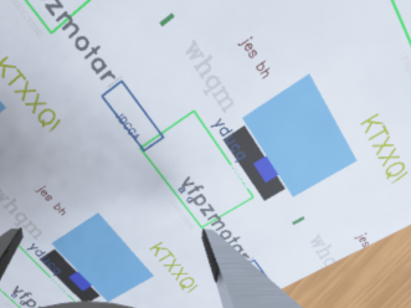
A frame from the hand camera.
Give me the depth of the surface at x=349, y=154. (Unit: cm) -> Around 16.5 centimeters.
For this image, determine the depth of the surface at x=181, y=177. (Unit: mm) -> The surface at x=181, y=177 sits about 154 millimeters away.
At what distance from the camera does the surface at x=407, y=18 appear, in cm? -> 14.8 centimeters or so.
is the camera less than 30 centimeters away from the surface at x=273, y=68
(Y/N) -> Y
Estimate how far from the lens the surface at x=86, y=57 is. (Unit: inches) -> Maybe 5.0 inches.
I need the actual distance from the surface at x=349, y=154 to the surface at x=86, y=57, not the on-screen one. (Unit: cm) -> Roughly 12.7 centimeters.
